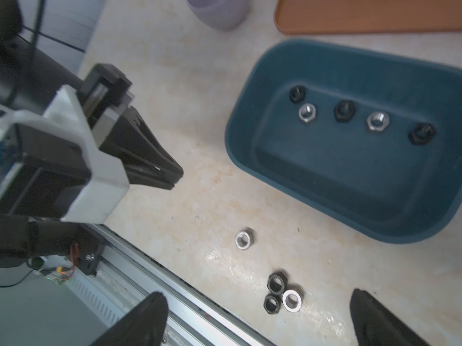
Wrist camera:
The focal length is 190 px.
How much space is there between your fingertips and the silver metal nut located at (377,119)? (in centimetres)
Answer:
The silver metal nut located at (377,119) is 24 centimetres away.
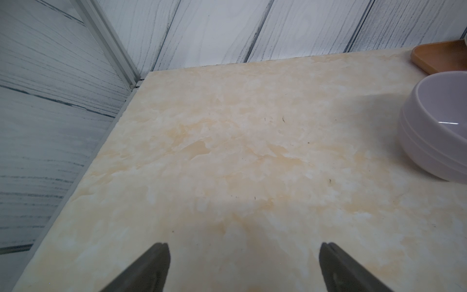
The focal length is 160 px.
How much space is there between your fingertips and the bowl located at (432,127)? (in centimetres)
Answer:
The bowl located at (432,127) is 18 centimetres away.
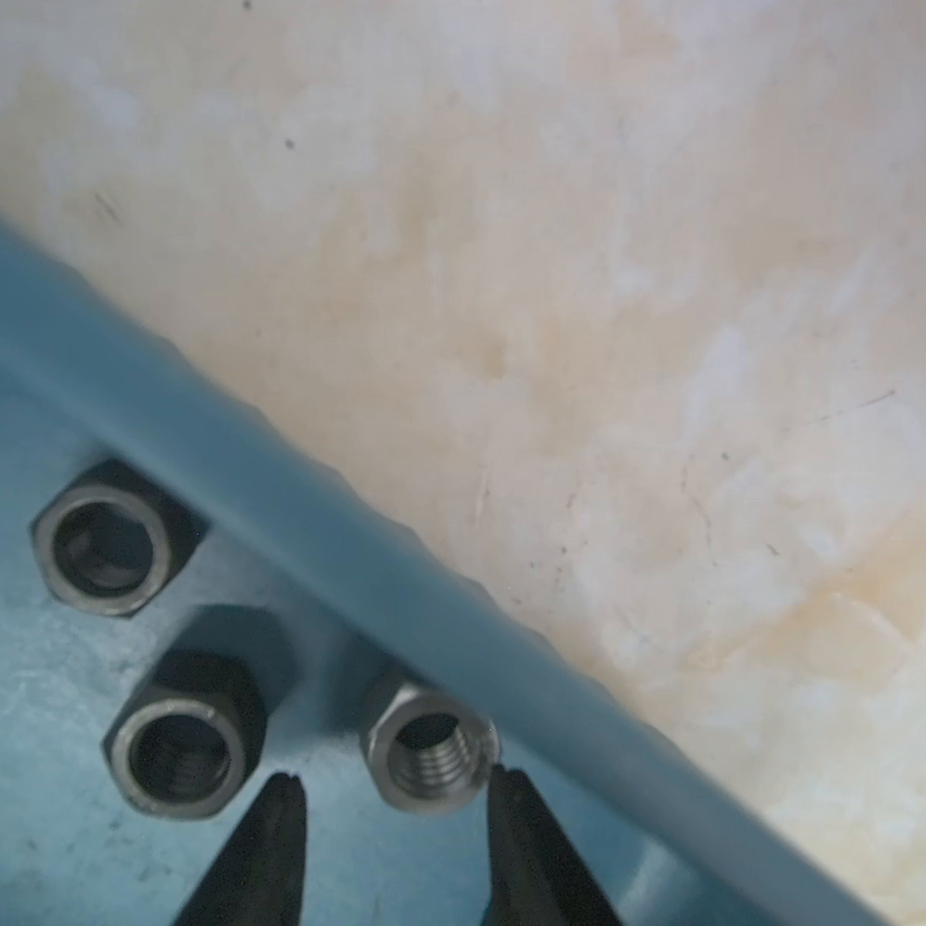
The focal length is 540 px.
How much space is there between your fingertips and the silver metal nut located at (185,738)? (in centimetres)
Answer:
The silver metal nut located at (185,738) is 4 centimetres away.
